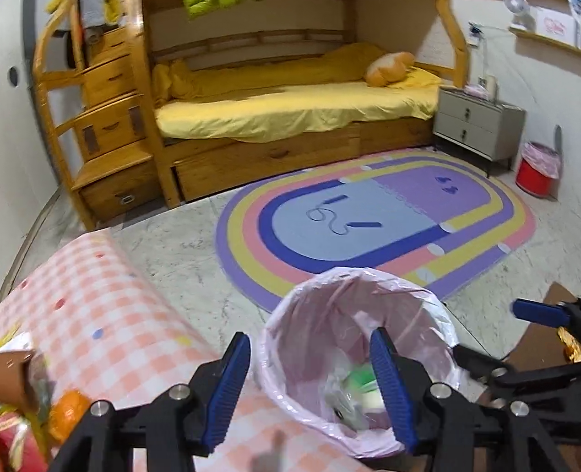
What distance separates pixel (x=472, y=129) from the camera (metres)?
Roughly 1.264 m.
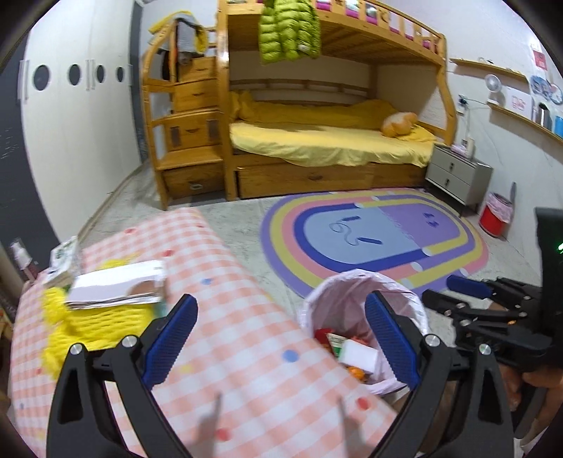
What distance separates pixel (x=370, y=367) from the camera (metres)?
Roughly 0.436 m.
